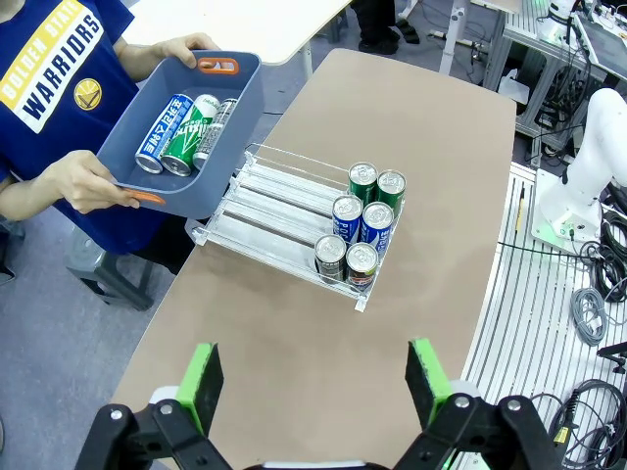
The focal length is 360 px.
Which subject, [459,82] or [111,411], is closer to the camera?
[111,411]

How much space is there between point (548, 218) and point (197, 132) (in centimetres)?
89.7

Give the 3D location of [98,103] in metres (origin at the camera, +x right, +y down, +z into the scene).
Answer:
(-0.416, -0.261, 0.559)

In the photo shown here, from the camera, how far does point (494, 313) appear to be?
0.750 metres

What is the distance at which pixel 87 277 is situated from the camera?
1.296m

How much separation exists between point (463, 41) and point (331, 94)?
2.261 meters

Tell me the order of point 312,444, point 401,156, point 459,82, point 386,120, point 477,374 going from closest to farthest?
point 312,444 → point 477,374 → point 401,156 → point 386,120 → point 459,82

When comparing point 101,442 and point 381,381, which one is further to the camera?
point 381,381

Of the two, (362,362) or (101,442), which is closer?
(101,442)

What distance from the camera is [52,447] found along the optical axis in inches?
48.53

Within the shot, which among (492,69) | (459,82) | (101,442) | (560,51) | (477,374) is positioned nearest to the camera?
(101,442)

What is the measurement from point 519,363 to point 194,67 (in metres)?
0.934

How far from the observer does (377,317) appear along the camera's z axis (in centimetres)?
64.0

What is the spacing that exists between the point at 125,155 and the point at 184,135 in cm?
12.4

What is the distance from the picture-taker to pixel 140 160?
53.3 cm

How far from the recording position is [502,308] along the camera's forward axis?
2.478ft

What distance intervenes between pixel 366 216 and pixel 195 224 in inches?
15.01

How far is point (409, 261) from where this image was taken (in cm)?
68.3

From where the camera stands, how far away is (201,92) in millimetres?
622

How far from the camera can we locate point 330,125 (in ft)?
2.803

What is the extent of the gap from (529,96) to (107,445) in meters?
2.384

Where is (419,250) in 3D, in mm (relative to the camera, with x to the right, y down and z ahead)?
(214, 24, 693)

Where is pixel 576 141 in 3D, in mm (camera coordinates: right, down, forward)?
(1640, -604, 1715)
